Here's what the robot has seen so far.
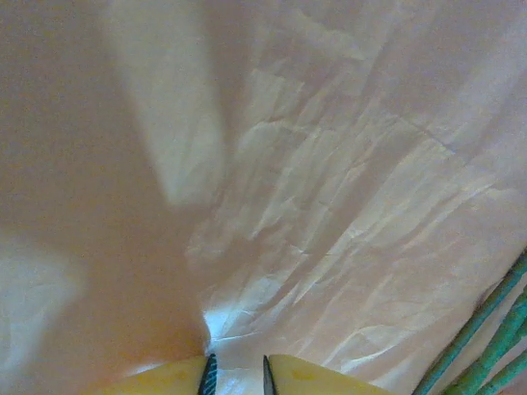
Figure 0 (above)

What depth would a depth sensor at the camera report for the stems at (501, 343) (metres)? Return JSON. {"result_m": 0.154}
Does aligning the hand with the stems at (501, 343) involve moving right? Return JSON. {"result": true}
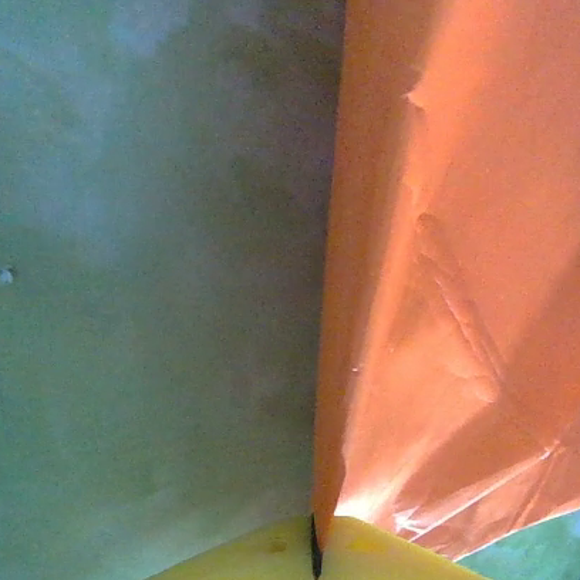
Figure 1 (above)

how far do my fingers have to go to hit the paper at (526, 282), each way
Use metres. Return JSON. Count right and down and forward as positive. {"right_m": 0.052, "down_m": -0.016, "forward_m": 0.063}
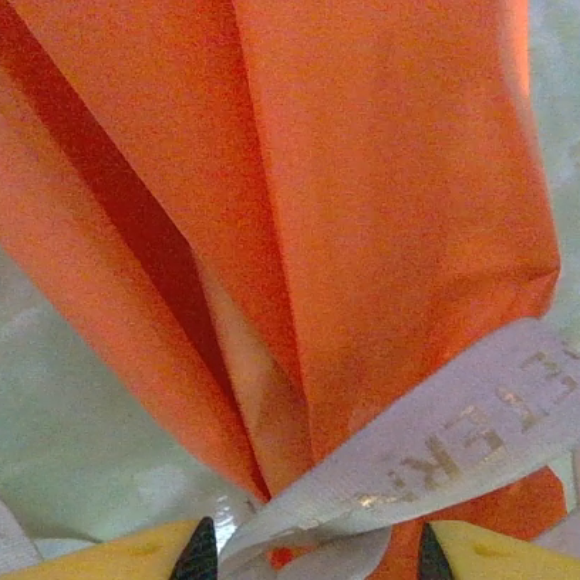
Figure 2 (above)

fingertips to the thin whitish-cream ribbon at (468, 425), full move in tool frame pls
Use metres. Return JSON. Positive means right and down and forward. {"right_m": 0.027, "down_m": -0.010, "forward_m": 0.011}
